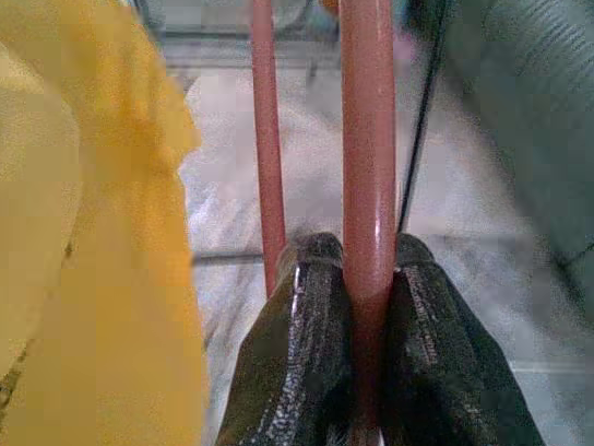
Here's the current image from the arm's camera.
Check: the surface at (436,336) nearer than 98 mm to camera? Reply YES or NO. YES.
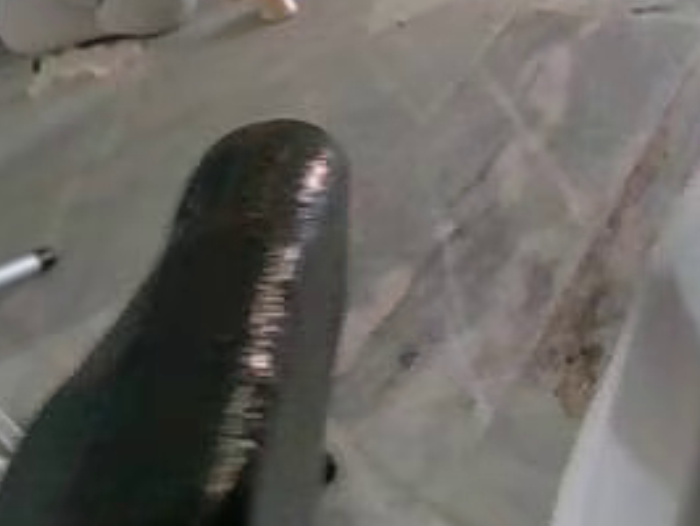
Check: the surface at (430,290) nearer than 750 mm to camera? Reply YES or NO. NO.
